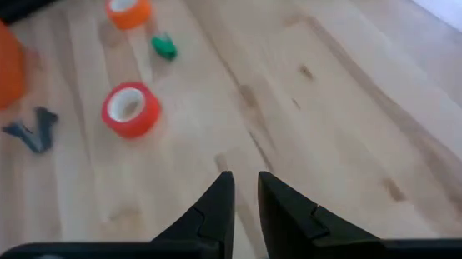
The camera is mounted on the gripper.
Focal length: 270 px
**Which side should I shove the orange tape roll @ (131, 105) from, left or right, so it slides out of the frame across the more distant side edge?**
left

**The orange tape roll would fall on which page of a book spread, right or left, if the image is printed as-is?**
left

